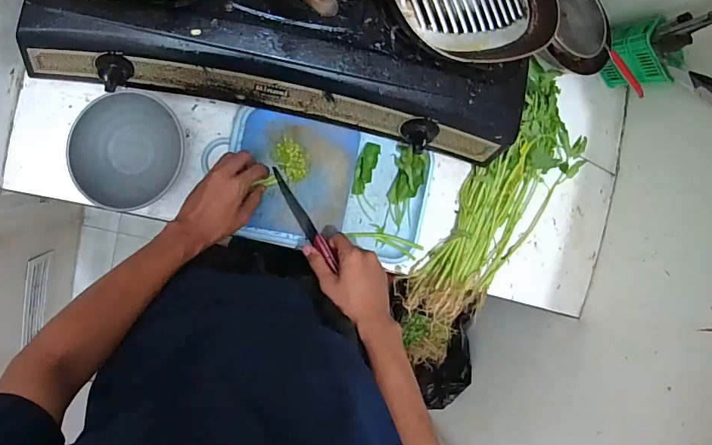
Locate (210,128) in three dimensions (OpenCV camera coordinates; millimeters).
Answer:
(-209, -141, 652)

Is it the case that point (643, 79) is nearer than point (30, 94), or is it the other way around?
point (30, 94)

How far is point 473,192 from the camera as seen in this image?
0.756 metres

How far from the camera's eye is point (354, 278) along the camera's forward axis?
0.583 metres

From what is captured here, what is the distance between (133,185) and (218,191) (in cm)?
16.4

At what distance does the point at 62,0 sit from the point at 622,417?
1085 millimetres

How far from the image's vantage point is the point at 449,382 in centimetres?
120.8

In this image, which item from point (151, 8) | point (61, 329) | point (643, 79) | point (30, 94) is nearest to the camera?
point (61, 329)

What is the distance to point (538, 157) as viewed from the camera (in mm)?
793

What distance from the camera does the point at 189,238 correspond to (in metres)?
0.535

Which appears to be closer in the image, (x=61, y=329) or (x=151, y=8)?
(x=61, y=329)

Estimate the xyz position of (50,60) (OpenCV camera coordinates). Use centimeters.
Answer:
(-39.4, -23.6, 50.2)

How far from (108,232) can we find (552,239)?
4.459ft

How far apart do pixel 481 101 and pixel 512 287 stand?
35.7 centimetres

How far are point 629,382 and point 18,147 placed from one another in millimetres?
1106

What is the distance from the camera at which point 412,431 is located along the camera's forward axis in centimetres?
47.1

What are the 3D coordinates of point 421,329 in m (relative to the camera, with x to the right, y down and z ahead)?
(0.181, 0.284, 1.239)

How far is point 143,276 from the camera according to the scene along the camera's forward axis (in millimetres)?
452

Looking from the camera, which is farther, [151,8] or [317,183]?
[317,183]

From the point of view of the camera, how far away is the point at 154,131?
614 millimetres

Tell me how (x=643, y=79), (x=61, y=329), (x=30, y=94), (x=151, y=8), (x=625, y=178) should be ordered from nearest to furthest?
1. (x=61, y=329)
2. (x=151, y=8)
3. (x=30, y=94)
4. (x=643, y=79)
5. (x=625, y=178)

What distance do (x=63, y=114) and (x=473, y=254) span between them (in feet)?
2.275

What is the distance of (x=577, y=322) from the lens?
2.932 ft
